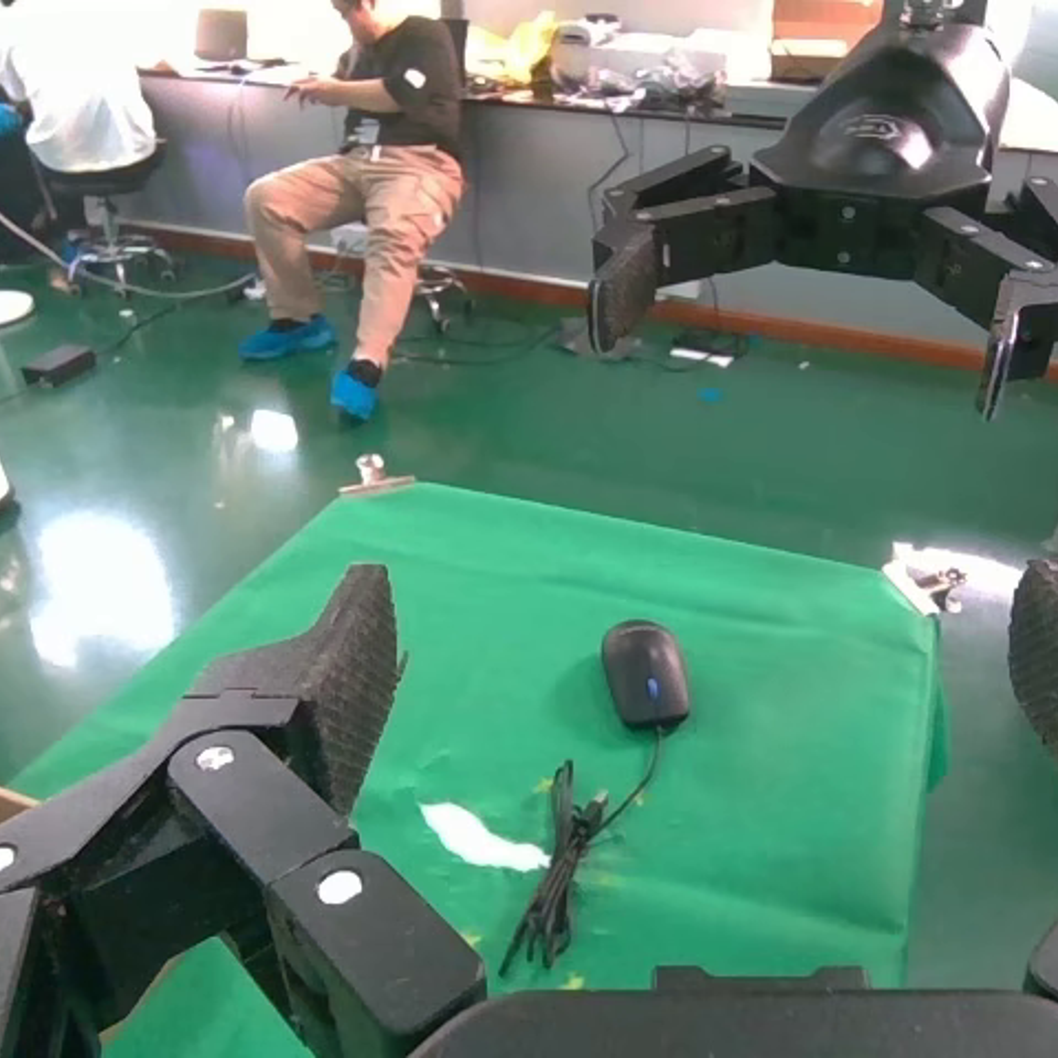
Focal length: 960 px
<question>At what distance from the camera does the black mouse appear?</question>
<answer>0.71 metres</answer>
<question>Width across the black mouse, please.</question>
<answer>0.06 metres</answer>
<question>I'd like to know the distance between the person at pixel (369, 135) and the black mouse at pixel (644, 671).</question>
<answer>2.62 metres</answer>
<question>What's the camera depth reading for the person?</question>
<answer>2.83 metres</answer>
